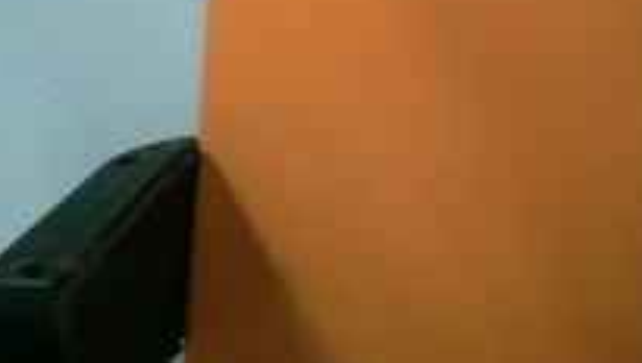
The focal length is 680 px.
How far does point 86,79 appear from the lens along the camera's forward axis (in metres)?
0.110

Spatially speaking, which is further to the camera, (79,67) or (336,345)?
(79,67)

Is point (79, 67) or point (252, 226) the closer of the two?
point (252, 226)

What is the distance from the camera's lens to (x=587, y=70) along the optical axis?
0.079 m

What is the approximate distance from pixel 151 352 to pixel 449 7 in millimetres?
52

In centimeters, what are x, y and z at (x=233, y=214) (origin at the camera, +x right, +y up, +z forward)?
(-1.0, -0.4, 8.3)

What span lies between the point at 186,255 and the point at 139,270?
11 millimetres

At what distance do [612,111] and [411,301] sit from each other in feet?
0.109

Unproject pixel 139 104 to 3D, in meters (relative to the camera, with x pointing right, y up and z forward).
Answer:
(-0.028, 0.012, 0.108)

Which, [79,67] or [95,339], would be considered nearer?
[95,339]

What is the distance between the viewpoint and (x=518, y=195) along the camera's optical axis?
3.10 inches

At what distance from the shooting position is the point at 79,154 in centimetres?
10.8

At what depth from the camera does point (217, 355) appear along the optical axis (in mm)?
82

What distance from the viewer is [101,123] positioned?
0.357 feet

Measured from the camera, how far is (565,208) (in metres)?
0.078

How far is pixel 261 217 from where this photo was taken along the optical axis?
0.083 m

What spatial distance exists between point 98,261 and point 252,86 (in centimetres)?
3.0

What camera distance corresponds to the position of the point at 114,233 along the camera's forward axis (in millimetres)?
68

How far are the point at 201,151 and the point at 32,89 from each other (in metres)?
0.041

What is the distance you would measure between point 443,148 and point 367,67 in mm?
14

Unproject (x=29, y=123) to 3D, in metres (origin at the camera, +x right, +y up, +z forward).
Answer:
(-0.045, 0.009, 0.110)
